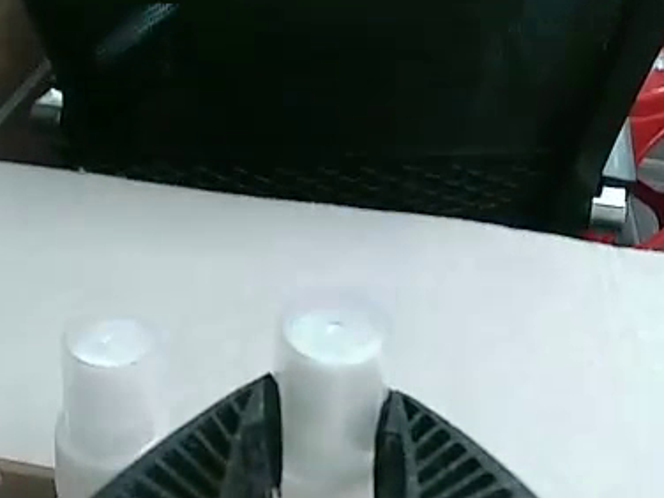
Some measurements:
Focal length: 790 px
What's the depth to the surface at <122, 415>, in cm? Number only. 16.3
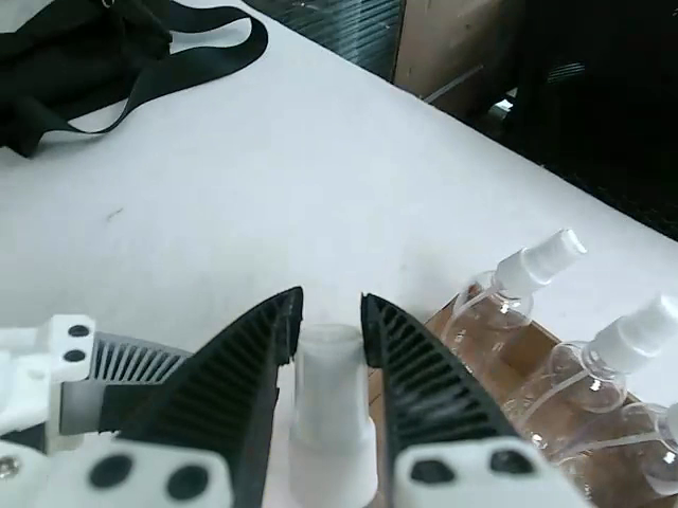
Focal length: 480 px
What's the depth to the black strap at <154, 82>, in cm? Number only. 58.0
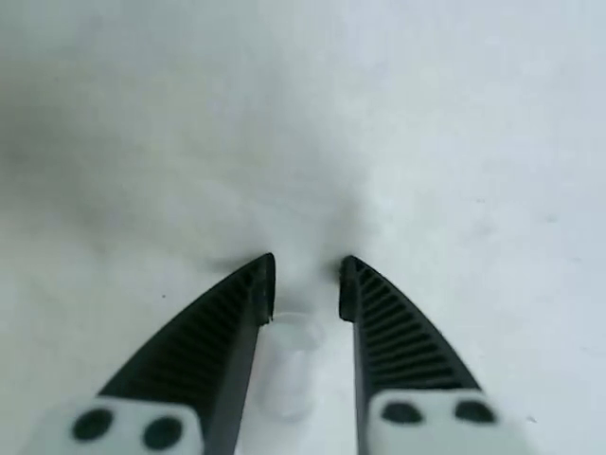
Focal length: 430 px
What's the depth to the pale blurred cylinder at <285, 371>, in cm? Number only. 16.6
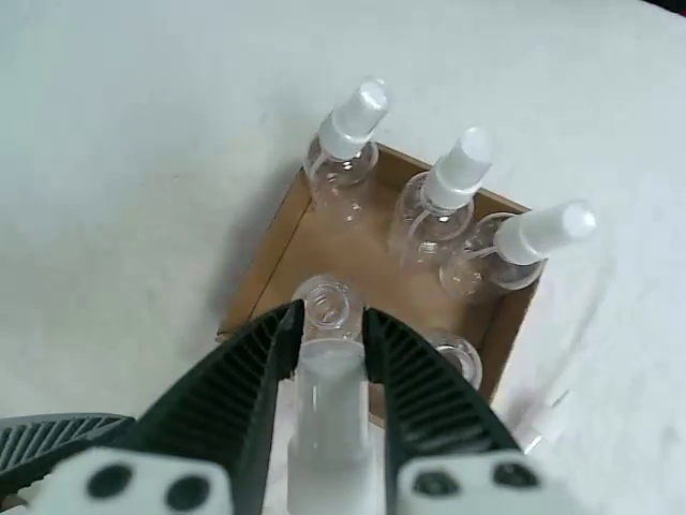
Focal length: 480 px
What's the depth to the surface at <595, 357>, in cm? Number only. 34.3
